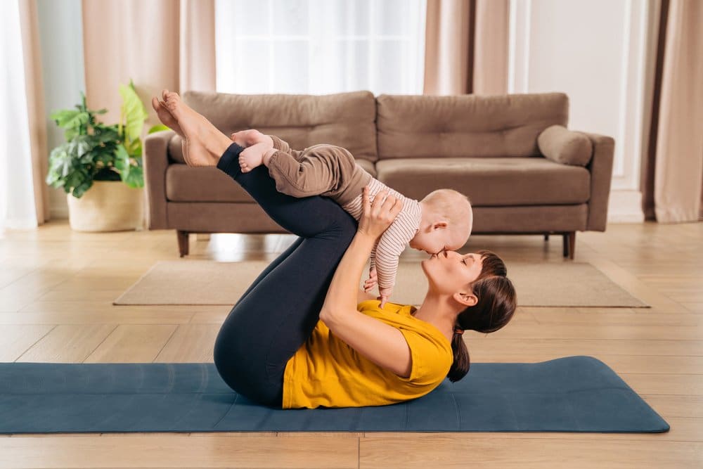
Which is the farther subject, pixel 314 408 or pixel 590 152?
pixel 590 152

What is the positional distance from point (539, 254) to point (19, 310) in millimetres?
2627

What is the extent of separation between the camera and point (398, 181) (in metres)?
3.86

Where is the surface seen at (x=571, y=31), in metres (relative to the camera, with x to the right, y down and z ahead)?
(1.50, -1.38, 5.11)

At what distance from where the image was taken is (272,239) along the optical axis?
4621mm

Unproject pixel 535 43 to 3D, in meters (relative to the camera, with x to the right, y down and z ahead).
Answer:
(1.26, -1.31, 5.13)

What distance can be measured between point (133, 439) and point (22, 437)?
0.27 meters

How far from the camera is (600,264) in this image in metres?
3.87

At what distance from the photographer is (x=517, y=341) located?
8.46 feet

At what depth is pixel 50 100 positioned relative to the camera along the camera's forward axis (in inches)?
205

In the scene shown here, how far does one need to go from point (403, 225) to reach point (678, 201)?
4.01 m

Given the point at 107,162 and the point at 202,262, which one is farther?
the point at 107,162

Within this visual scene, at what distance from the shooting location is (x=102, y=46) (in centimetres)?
502

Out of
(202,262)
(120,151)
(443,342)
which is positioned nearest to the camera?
(443,342)

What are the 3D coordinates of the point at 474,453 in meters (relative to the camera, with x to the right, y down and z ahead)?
(0.28, 0.50, 1.70)

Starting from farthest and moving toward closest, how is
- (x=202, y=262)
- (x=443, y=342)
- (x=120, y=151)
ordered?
(x=120, y=151)
(x=202, y=262)
(x=443, y=342)

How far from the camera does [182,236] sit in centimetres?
404

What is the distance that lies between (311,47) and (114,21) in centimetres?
133

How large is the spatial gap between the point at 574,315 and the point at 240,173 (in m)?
1.69

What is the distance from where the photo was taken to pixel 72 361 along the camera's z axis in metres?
2.34

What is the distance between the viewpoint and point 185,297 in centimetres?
314

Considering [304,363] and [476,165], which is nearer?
[304,363]

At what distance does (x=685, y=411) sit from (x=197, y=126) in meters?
1.44
